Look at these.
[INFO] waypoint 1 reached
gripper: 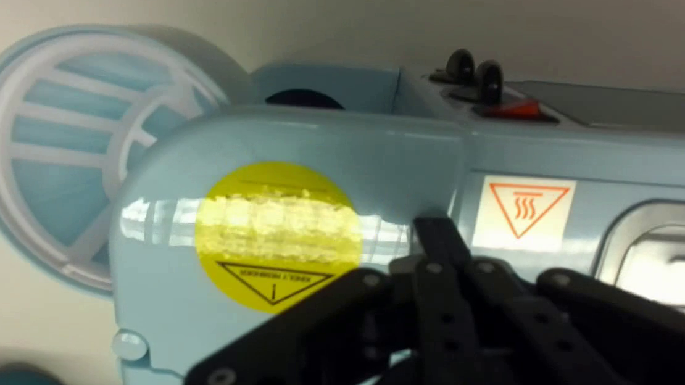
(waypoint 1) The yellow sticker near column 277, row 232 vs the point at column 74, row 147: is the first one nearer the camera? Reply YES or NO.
YES
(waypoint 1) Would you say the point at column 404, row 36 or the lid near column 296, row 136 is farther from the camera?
point at column 404, row 36
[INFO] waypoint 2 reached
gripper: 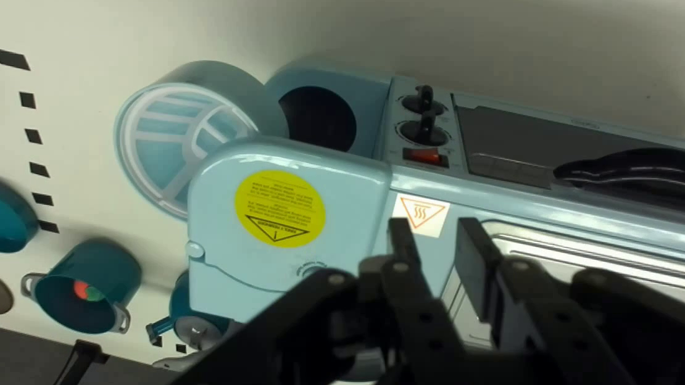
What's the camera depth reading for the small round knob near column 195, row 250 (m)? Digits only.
0.346
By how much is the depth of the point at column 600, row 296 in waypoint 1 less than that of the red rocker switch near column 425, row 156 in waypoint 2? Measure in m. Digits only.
0.192
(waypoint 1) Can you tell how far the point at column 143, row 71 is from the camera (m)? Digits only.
0.183
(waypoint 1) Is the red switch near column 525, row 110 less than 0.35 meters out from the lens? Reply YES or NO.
YES
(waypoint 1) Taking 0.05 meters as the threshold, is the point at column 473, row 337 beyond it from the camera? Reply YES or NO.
YES
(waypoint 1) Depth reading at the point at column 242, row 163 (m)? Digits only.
0.163
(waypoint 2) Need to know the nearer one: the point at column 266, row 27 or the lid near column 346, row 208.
lid near column 346, row 208
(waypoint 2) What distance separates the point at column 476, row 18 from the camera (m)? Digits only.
0.420
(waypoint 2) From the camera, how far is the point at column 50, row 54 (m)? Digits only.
0.502
